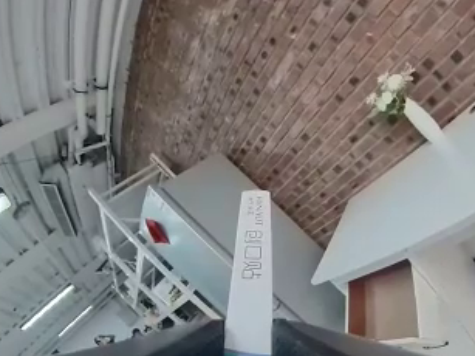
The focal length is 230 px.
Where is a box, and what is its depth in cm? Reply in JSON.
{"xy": [242, 302], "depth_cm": 11.5}
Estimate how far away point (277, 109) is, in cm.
117.6
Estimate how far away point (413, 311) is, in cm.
63.3
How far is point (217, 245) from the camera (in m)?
1.096
